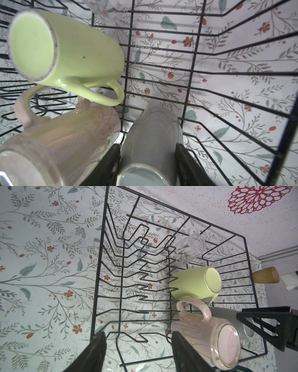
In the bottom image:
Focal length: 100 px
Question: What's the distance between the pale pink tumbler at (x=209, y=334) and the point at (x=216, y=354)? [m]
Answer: 0.029

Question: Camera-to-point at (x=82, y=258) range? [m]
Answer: 0.262

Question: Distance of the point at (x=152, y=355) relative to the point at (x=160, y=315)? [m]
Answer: 0.099

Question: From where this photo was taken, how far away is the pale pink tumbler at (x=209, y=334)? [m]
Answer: 0.194

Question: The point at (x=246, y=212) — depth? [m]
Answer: 0.443

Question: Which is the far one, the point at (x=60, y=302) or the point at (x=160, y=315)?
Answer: point at (x=160, y=315)

